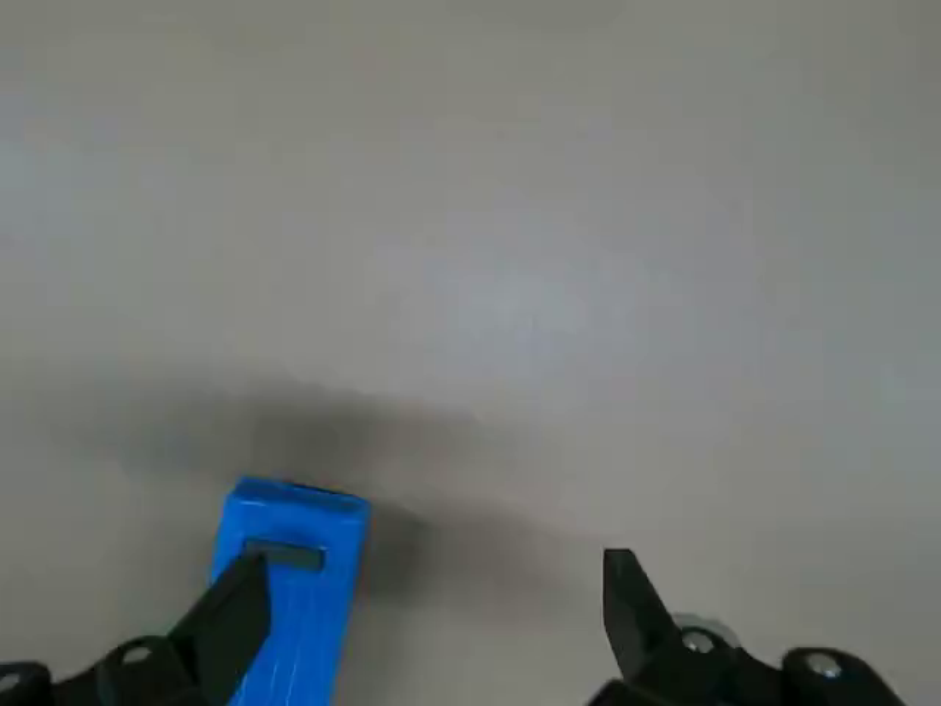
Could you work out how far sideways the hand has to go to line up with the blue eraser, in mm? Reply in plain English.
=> Probably 53 mm left.
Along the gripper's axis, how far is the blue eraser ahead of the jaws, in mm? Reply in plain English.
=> Around 57 mm forward.
